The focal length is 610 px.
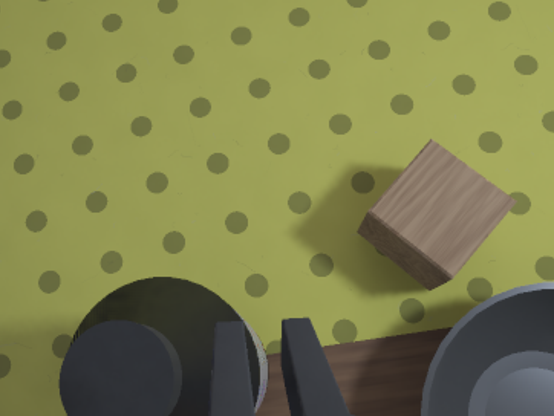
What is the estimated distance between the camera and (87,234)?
13.60 inches

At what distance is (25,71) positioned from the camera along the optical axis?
0.372m

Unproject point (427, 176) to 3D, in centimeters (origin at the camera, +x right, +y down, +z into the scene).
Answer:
(7.2, -1.5, 30.0)

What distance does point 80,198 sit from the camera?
0.351 meters

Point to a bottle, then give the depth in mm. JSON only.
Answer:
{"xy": [146, 370], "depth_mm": 153}

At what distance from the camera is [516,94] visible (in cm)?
36.2

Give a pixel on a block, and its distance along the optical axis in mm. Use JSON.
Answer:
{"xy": [435, 216], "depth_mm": 295}

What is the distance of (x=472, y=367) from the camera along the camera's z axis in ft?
1.033

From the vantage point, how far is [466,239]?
0.292 meters

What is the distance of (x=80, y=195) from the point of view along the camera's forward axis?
0.351m

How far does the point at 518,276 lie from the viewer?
337 mm
